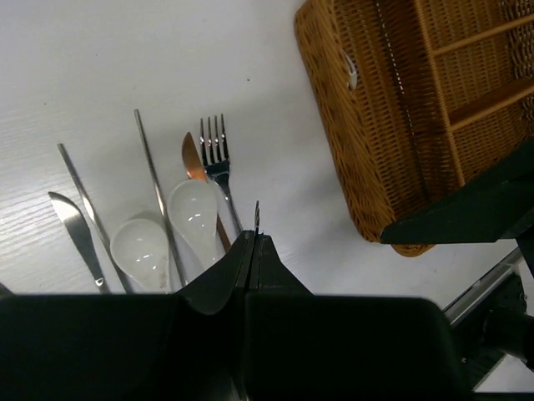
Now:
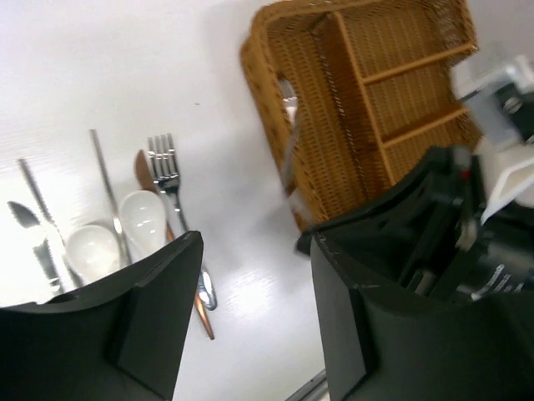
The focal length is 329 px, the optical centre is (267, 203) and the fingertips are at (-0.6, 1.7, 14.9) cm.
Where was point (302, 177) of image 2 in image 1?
[367, 167]
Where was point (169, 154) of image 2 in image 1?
[221, 139]
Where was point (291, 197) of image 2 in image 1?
[349, 187]
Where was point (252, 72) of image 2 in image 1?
[310, 43]
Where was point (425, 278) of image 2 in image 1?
out of view
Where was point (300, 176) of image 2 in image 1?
[365, 166]
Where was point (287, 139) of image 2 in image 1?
[350, 122]
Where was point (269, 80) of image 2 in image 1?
[334, 53]
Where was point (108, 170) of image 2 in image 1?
[153, 154]
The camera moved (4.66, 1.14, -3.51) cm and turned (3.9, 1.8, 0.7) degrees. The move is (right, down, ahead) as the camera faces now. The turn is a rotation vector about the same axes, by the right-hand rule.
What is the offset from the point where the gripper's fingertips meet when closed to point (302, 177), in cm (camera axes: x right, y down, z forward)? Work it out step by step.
In image 1: (367, 167)
Lens distortion: small
With the camera's turn undone = (367, 167) rotated by (-3.9, -1.8, -0.7) degrees = (355, 189)
Shift in x = 355 − 302 = 53 px
Pixels from centre = 355 − 267 = 88 px
Depth = (focal length × move right − pixels from centre × move ahead) / shift = (329 × 4.66 − 88 × (-3.51)) / 53 = (1533.14 − (-308.88)) / 53 = 1842.02 / 53 = 34.8 cm
Right of the camera = (x − centre x) × depth / focal length = (302 − 267) × 34.8 / 329 = 3.7 cm
Down from the camera = (y − centre y) × depth / focal length = (177 − 203) × 34.8 / 329 = -2.8 cm
From the fingertips = (right, down, depth) − fingertips = (3.7, -2.8, 34.8) − (-0.6, 1.7, 14.9) = (4.3, -4.5, 19.9) cm
Would the fingertips close on that exact spot? no
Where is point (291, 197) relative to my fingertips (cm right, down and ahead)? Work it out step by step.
In image 1: (349, 187)
Lens distortion: small
With the camera's turn undone = (349, 187) rotated by (-3.9, -1.8, -0.7) degrees = (338, 209)
Shift in x = 338 − 291 = 47 px
Pixels from centre = 338 − 267 = 71 px
Depth = (focal length × move right − pixels from centre × move ahead) / shift = (329 × 4.66 − 71 × (-3.51)) / 47 = (1533.14 − (-249.21)) / 47 = 1782.35 / 47 = 37.9 cm
Right of the camera = (x − centre x) × depth / focal length = (291 − 267) × 37.9 / 329 = 2.8 cm
Down from the camera = (y − centre y) × depth / focal length = (197 − 203) × 37.9 / 329 = -0.7 cm
From the fingertips = (right, down, depth) − fingertips = (2.8, -0.7, 37.9) − (-0.6, 1.7, 14.9) = (3.4, -2.4, 23.0) cm
Would the fingertips close on that exact spot? no
